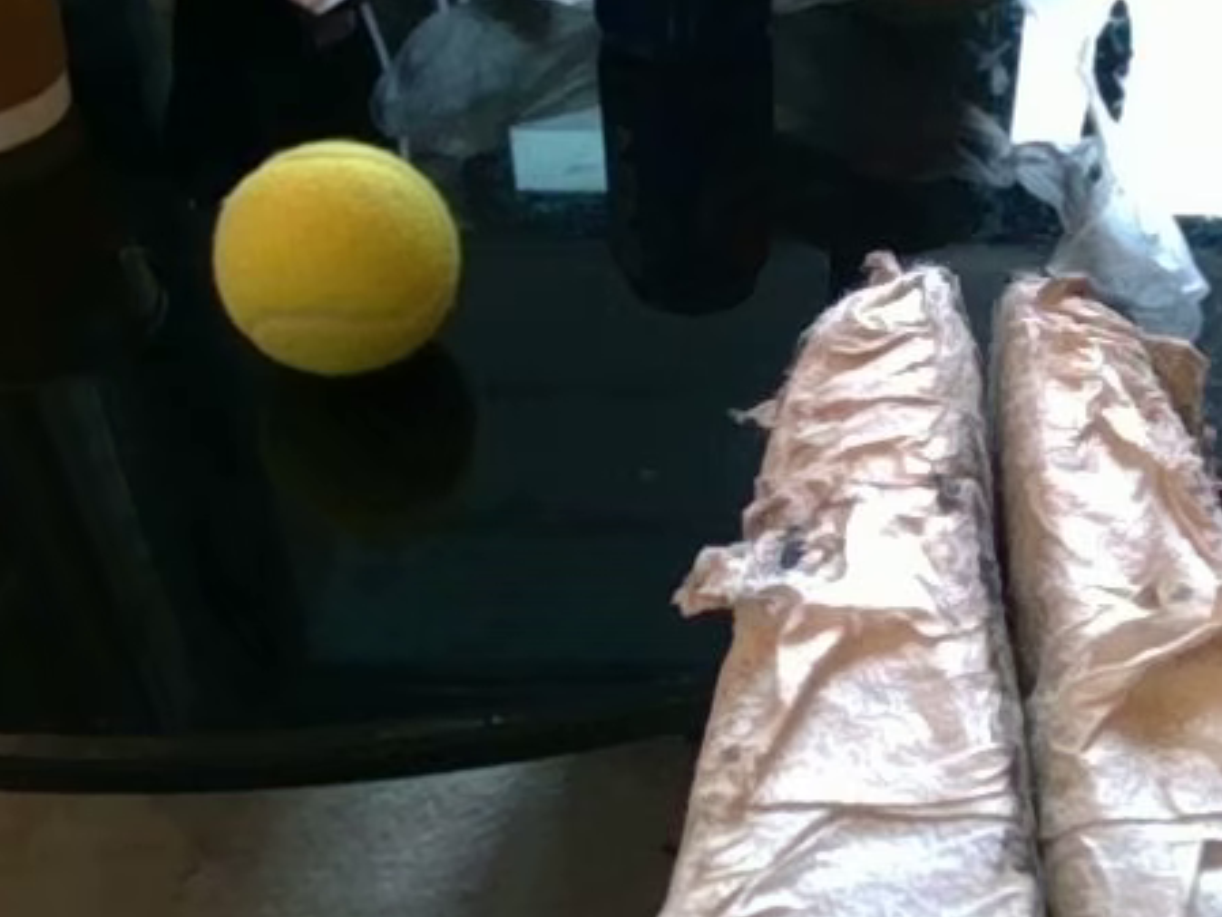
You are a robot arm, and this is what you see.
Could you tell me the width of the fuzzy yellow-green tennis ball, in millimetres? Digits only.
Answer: 67
